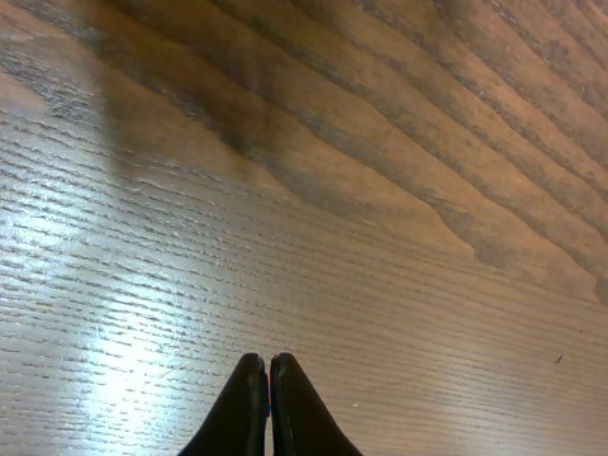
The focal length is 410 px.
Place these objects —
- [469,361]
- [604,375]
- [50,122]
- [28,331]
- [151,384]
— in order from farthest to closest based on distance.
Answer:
1. [604,375]
2. [469,361]
3. [151,384]
4. [28,331]
5. [50,122]

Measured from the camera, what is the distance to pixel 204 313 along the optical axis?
14.4 centimetres

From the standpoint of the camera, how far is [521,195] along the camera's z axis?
6.68 inches

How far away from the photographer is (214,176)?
12.5cm

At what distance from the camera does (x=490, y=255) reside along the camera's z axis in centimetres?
17.8

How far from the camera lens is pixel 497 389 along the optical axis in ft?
0.725

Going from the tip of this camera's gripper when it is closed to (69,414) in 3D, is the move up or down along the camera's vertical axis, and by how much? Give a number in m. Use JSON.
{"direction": "down", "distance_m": 0.035}

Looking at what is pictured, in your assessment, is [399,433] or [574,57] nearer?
[574,57]

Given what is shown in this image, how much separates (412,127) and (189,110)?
0.073 metres

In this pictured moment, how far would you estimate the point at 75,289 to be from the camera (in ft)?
0.408

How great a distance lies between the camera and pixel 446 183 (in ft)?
0.508

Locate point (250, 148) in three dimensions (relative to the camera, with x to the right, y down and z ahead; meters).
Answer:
(-0.017, -0.024, 0.125)

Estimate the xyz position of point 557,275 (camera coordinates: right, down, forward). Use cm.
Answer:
(11.6, 2.2, 19.8)

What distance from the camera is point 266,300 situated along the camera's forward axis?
0.493 ft

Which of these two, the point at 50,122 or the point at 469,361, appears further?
the point at 469,361

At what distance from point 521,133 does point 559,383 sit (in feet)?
0.515

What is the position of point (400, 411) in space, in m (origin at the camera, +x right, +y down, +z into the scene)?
(0.046, 0.089, 0.203)

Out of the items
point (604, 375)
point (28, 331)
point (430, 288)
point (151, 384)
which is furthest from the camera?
point (604, 375)

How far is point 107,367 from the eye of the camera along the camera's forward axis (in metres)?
0.140

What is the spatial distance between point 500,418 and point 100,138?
0.243 meters

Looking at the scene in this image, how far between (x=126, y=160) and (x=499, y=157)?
0.429 ft

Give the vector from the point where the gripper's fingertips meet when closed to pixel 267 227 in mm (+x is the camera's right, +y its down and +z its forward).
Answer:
(-3, -34, 43)

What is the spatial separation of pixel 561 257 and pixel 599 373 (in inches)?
3.98

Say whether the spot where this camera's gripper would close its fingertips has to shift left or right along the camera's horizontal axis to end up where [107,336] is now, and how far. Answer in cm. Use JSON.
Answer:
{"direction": "left", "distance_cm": 5.8}

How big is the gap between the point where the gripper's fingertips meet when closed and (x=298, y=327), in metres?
0.066

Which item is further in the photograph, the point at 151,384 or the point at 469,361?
the point at 469,361

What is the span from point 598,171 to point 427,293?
0.280ft
